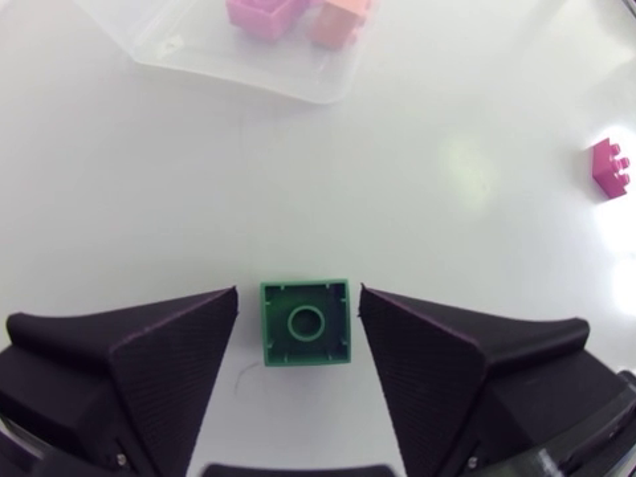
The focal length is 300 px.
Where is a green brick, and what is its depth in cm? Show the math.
Position in the image: (305, 309)
Edges: (263, 325), (349, 321)
Size in pixels = √((349 - 263)² + (325 - 321)²) = 86 px
Real size ≈ 3.1 cm
Distance from the camera = focal length · real size / size in pixels = 300 · 3.1 / 86 = 10.8 cm
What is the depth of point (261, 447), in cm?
11.2
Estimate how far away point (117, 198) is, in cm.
13.6
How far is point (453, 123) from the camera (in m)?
0.14
